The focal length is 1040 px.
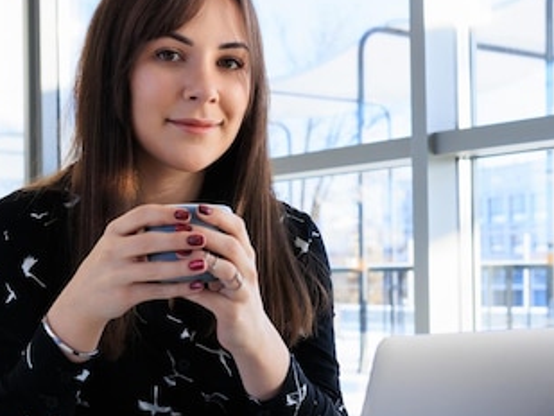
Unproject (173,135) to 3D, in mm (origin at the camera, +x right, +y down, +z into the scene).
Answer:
(-135, -94, 1360)

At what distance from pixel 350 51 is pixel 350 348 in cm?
73

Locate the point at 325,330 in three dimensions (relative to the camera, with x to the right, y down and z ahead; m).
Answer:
(0.07, 0.18, 1.51)

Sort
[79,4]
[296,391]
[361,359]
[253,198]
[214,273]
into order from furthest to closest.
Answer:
[79,4]
[361,359]
[253,198]
[296,391]
[214,273]

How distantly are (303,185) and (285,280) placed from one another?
1248 mm

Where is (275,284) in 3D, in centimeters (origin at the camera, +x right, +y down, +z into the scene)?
(0, 11, 145)

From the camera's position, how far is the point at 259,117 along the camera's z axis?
151 cm

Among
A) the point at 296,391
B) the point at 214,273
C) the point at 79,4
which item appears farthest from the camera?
the point at 79,4

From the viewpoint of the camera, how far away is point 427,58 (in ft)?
7.25

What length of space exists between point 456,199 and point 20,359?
1.27 m

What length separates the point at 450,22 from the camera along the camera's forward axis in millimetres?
2246

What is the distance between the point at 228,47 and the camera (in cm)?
141

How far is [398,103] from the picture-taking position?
240 cm

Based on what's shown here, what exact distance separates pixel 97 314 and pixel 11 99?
11.5 feet

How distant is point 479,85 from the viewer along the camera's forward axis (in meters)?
2.25

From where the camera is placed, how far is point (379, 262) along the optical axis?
2457mm

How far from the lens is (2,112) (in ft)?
14.9

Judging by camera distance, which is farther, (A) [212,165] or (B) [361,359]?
(B) [361,359]

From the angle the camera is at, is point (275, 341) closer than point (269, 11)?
Yes

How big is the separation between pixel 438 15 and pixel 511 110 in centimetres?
26

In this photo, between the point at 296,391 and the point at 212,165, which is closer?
the point at 296,391

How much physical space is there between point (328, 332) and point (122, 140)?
16.0 inches

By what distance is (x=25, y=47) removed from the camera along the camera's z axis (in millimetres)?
4055
